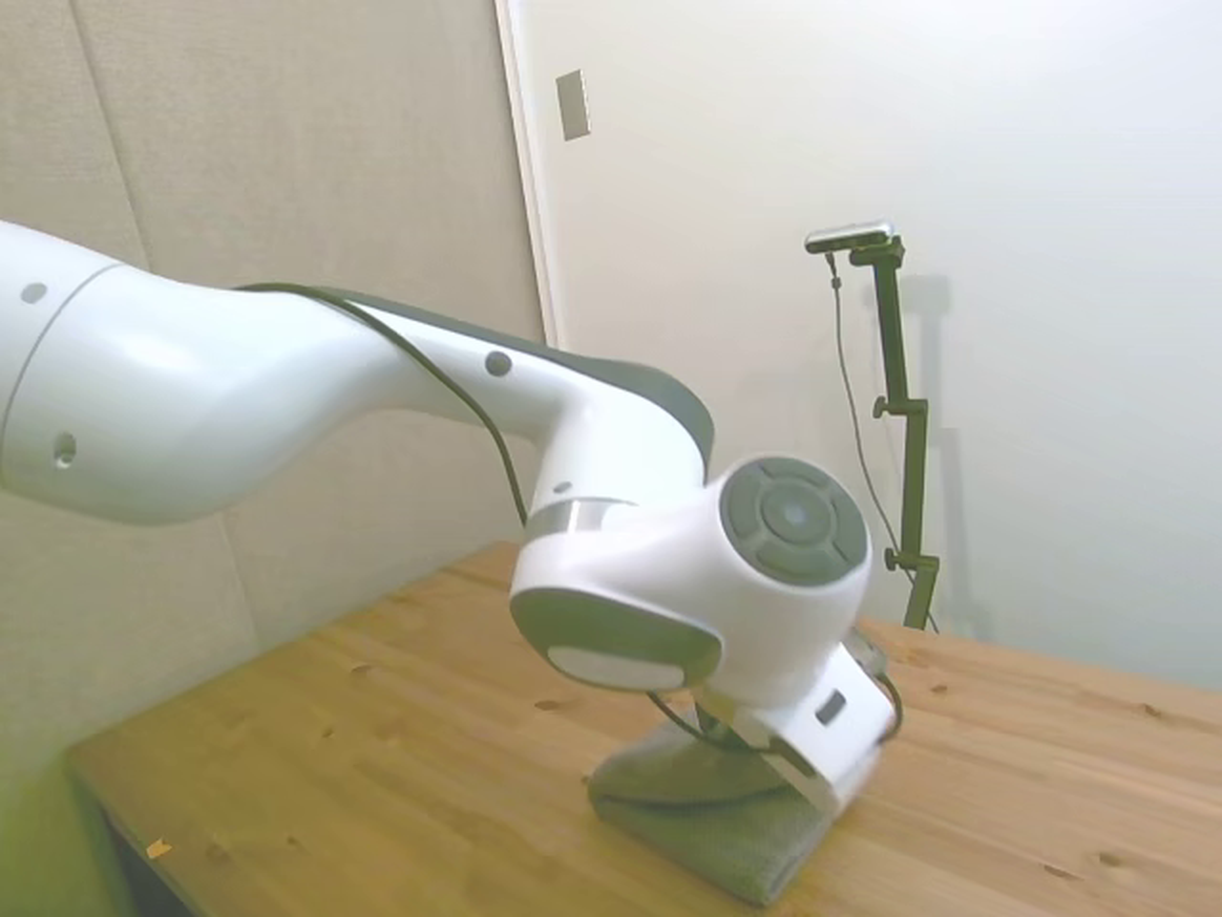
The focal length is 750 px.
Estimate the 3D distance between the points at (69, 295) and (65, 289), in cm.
0.3
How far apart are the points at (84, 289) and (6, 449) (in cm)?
6.8
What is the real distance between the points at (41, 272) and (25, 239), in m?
0.025
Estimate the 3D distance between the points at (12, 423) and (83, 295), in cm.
5.6
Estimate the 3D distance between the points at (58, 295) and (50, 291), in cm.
0.3
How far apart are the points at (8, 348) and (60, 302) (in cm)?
2.5
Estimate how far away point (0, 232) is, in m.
0.303
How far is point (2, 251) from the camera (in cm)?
29.3
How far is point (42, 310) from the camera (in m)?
0.286
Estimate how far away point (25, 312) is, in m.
0.283
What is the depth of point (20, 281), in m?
0.288
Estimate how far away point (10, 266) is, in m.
0.290
